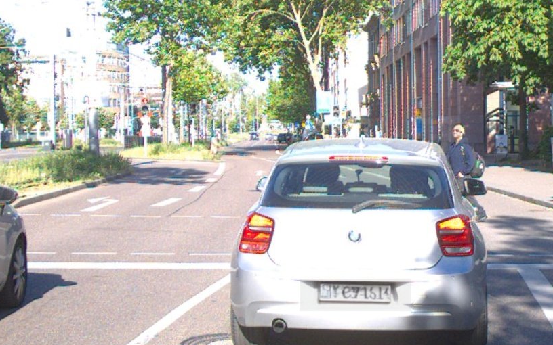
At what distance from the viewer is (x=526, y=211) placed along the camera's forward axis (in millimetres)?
20868

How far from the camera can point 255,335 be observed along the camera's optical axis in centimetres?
743

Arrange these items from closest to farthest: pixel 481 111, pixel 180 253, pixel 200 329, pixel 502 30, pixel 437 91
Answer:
pixel 200 329
pixel 180 253
pixel 502 30
pixel 481 111
pixel 437 91

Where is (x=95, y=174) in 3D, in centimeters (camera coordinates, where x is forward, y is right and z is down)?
(3206, -514, 4)

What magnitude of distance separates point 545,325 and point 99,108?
35669 millimetres

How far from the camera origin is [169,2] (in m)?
62.1

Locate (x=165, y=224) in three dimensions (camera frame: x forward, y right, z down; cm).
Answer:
(1777, -176, 80)

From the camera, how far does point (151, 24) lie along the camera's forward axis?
6197cm

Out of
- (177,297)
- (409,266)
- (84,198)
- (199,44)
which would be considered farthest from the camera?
(199,44)

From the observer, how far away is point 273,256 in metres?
7.11

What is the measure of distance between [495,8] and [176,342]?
31.4 m

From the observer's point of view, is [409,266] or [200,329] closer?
[409,266]

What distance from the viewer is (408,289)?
6866mm

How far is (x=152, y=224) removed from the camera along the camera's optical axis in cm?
1800

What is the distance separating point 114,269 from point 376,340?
16.0 feet

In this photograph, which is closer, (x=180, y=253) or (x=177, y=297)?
(x=177, y=297)

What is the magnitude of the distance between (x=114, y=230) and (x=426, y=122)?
200 feet

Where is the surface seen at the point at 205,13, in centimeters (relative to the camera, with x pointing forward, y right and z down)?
(6222, -400, -856)

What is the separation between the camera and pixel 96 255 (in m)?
13.4

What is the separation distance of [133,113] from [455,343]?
52.3m

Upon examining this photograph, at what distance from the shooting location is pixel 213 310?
9.11 m

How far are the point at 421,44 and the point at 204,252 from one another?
66531 millimetres

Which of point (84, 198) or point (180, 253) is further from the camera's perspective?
point (84, 198)
